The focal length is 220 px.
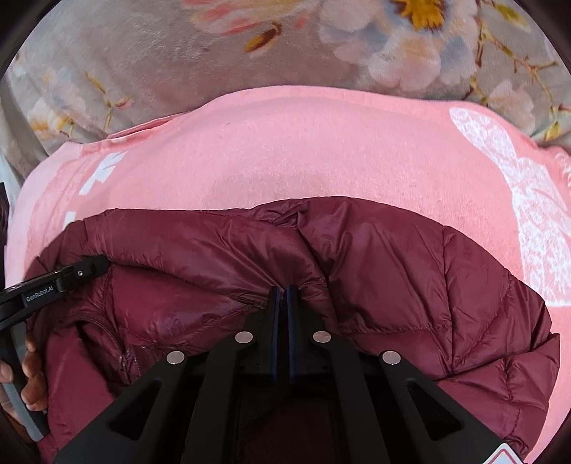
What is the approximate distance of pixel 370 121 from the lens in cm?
18.3

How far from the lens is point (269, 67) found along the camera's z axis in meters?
0.217

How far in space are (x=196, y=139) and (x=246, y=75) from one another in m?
0.117

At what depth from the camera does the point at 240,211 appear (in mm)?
141

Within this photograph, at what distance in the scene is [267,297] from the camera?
0.113 meters

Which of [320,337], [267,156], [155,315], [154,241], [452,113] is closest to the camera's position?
[320,337]

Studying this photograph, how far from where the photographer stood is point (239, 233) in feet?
0.404

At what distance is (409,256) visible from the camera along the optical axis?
9.2 cm

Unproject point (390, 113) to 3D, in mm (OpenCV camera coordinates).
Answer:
(114, -138, 195)

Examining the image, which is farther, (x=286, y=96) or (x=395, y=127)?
(x=286, y=96)

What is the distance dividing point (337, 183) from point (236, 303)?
10.0 centimetres

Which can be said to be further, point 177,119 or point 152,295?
point 177,119

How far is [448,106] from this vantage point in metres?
0.200

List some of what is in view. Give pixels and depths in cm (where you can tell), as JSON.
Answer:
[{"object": "pink blanket", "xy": [285, 150], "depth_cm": 17.1}, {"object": "grey floral bedcover", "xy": [142, 54]}, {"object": "maroon puffer jacket", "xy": [428, 286], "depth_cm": 8.5}]

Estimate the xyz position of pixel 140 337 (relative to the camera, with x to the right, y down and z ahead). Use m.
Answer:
(-0.092, 0.061, 0.106)

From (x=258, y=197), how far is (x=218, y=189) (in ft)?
0.124

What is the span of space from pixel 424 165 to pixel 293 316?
151mm

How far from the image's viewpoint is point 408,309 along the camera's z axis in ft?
0.275
